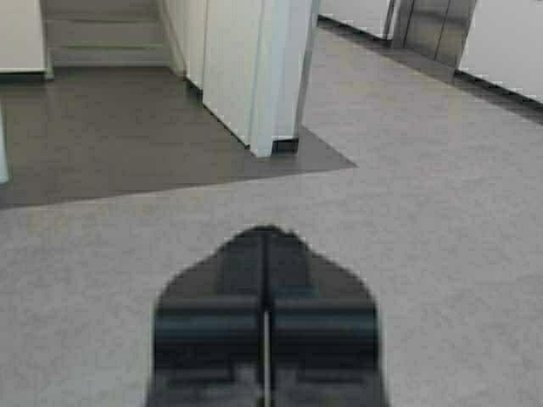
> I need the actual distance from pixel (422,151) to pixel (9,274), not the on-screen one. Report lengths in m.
2.357 m
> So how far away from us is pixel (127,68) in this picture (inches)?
160.7 in
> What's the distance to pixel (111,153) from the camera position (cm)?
277.4 cm
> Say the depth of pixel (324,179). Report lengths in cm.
280.8 cm
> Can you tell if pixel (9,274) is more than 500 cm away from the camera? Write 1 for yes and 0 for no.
0
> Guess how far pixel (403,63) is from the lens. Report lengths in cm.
541.7 cm
